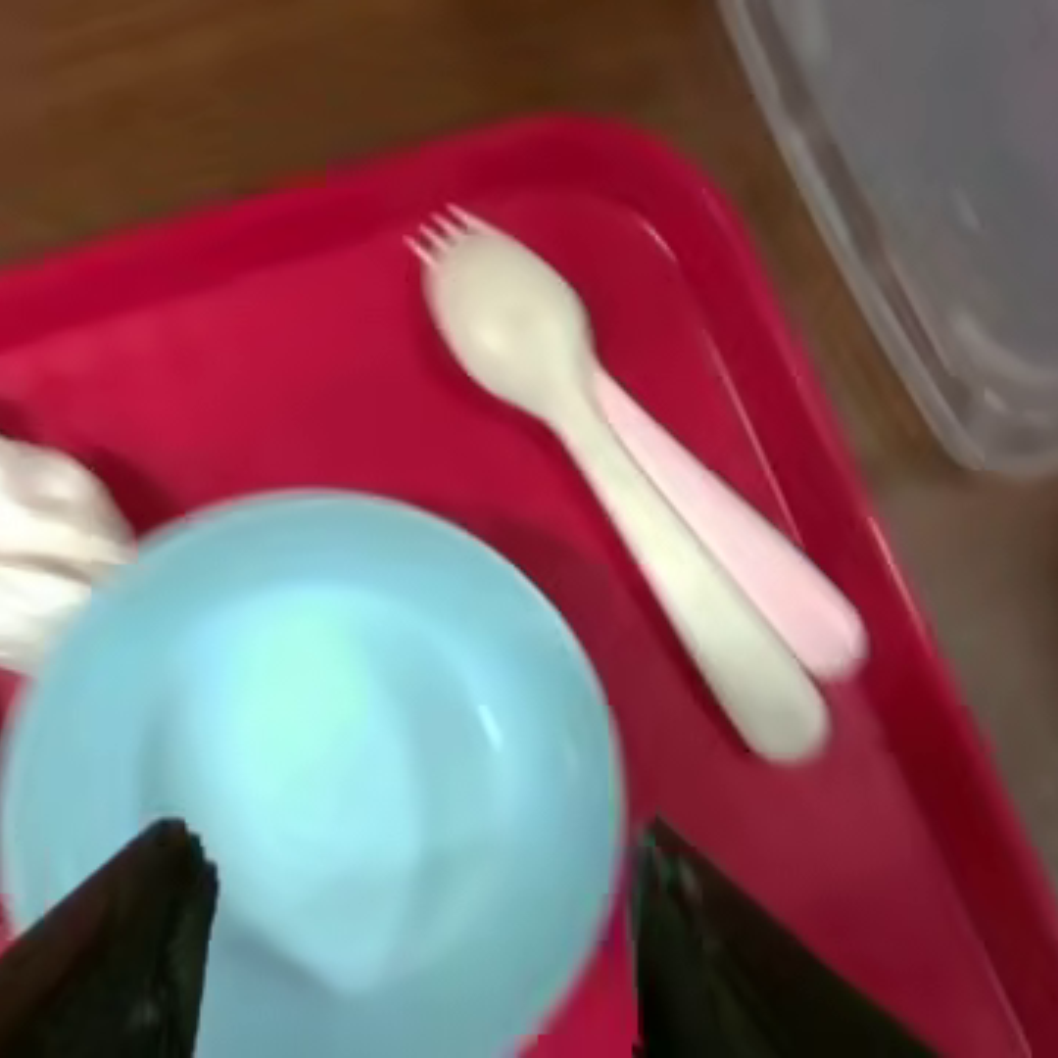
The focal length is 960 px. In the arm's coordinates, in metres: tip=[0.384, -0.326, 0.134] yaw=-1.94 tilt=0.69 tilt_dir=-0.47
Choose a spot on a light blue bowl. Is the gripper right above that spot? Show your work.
Light blue bowl: at (318, 689)
Where the gripper would land: (368, 800)
Gap right in the picture ≈ -0.013 m
Gap up in the picture ≈ 0.026 m
Picture right, in the arm's axes = (cos(yaw), sin(yaw)) = (cos(-1.94), sin(-1.94)) = (-0.361, -0.933)
Picture up, in the arm's axes = (-sin(yaw), cos(yaw)) = (0.933, -0.361)
Move = gap right · picture right + gap up · picture up = -0.013 · (-0.361, -0.933) + 0.026 · (0.933, -0.361) = (0.029, 0.003) m
Goal = tip + move = (0.384, -0.326) + (0.029, 0.003) = (0.413, -0.323) m
Distance to move = √(0.029² + 0.003²) = 0.029 m
Lined up (within 0.02 m)? 0.029 ≥ 0.02, so no
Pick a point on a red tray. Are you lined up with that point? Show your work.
Red tray: at (216, 351)
Where the gripper would land: (368, 800)
Gap right in the picture ≈ -0.043 m
Gap up in the picture ≈ 0.114 m
Picture right, in the arm's axes = (cos(yaw), sin(yaw)) = (cos(-1.94), sin(-1.94)) = (-0.361, -0.933)
Picture up, in the arm's axes = (-sin(yaw), cos(yaw)) = (0.933, -0.361)
Move = gap right · picture right + gap up · picture up = -0.043 · (-0.361, -0.933) + 0.114 · (0.933, -0.361) = (0.122, -0.001) m
Goal = tip + move = (0.384, -0.326) + (0.122, -0.001) = (0.506, -0.327) m
Distance to move = √(0.122² + (-0.001)²) = 0.122 m
Lined up (within 0.02 m)? 0.122 ≥ 0.02, so no
